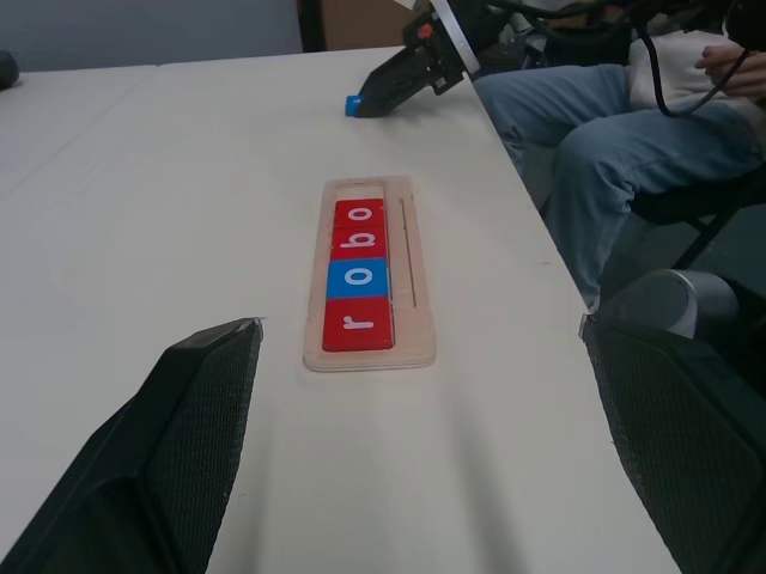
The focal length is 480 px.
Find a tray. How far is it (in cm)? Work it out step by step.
Location: (414, 274)
Edges: (312, 276), (425, 270)
Span in pixels = √((425 - 312)² + (276 - 270)²) = 113 px
Real span ≈ 5.8 cm
Distance from the camera = focal length · real span / span in pixels = 480 · 5.8 / 113 = 24.6 cm
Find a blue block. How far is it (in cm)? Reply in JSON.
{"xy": [353, 107], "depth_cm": 40.4}
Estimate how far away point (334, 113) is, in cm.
41.8
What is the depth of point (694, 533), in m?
0.069
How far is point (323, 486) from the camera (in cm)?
16.3
